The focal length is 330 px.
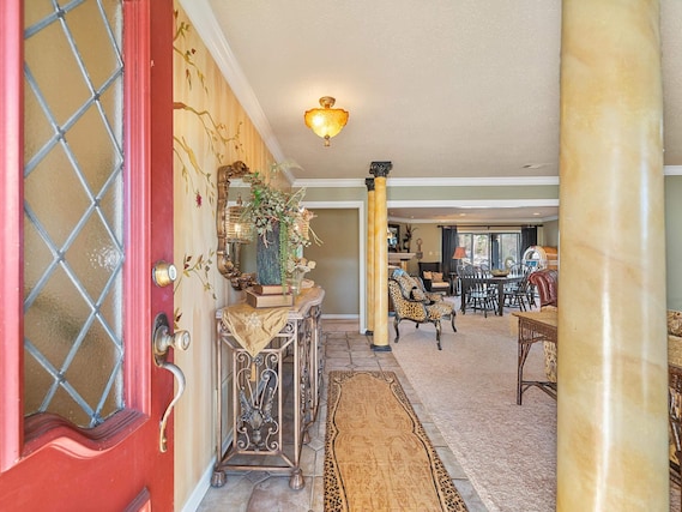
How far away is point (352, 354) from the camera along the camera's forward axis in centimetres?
425

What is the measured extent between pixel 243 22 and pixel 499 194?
15.6 feet

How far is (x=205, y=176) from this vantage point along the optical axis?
1.73 metres

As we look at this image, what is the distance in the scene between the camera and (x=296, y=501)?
1643mm

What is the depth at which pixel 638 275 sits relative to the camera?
0.77m

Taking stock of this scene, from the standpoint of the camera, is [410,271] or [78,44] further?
[410,271]

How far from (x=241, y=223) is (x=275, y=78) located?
109 cm

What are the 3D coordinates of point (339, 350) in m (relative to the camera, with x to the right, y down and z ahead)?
(-0.03, 1.25, 4.41)

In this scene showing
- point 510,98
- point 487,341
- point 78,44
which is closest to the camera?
point 78,44

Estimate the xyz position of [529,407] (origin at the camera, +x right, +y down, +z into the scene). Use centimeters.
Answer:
(153, 123, 279)

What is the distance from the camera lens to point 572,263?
33.1 inches

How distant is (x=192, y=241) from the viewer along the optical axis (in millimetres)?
1571

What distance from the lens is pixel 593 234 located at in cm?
80

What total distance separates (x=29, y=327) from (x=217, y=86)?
1828mm

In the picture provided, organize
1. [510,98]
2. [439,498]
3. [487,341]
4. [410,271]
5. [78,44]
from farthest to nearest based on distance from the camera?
1. [410,271]
2. [487,341]
3. [510,98]
4. [439,498]
5. [78,44]

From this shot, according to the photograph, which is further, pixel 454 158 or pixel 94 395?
pixel 454 158

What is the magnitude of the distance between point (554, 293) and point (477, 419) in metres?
2.13

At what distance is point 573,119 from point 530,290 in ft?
26.4

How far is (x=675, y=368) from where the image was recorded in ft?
4.42

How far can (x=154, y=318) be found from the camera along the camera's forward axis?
26.1 inches

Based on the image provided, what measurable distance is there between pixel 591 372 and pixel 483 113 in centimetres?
270

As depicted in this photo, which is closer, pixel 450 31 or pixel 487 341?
pixel 450 31

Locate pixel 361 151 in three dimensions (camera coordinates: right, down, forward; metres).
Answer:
(0.23, -1.22, 3.94)
